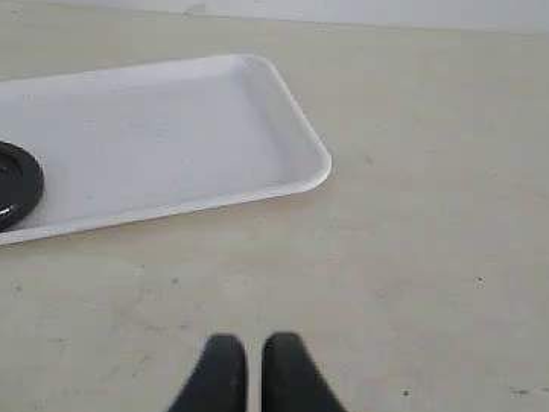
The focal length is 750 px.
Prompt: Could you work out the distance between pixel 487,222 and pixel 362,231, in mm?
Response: Somewhere around 71 mm.

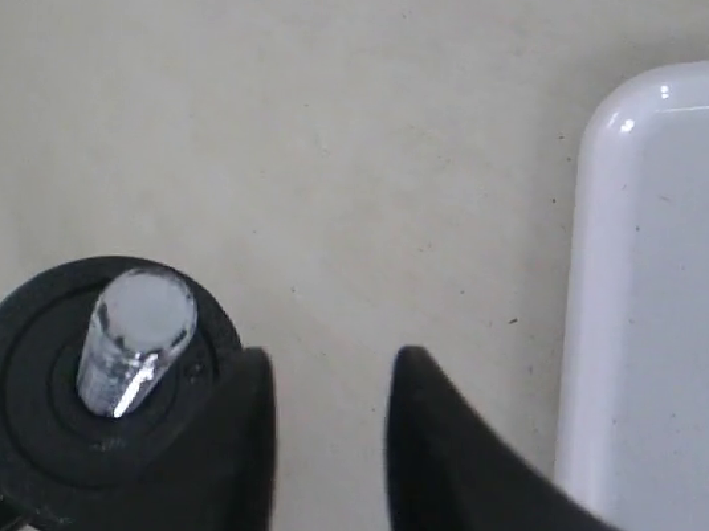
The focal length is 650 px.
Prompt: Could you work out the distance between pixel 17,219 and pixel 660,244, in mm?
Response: Somewhere around 504 mm.

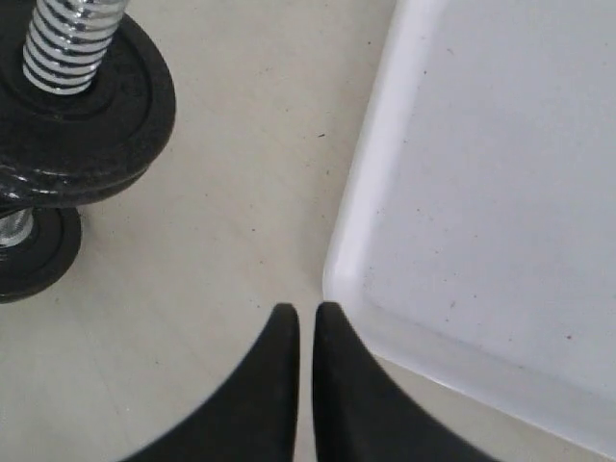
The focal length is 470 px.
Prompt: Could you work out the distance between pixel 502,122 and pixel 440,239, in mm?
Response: Somewhere around 59 mm.

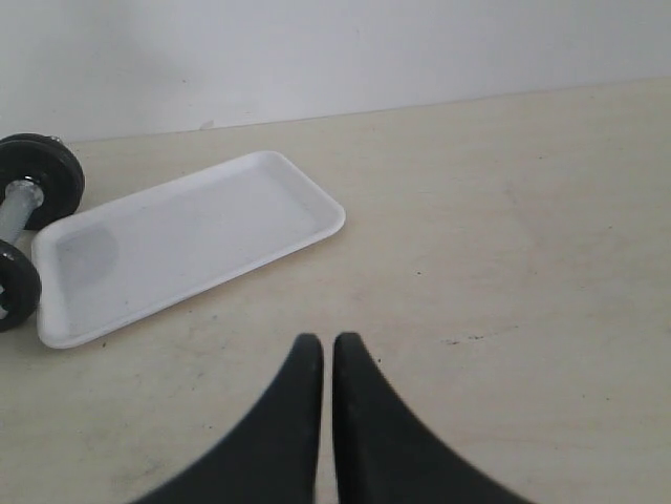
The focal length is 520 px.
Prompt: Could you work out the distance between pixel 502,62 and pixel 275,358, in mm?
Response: Somewhere around 449 mm.

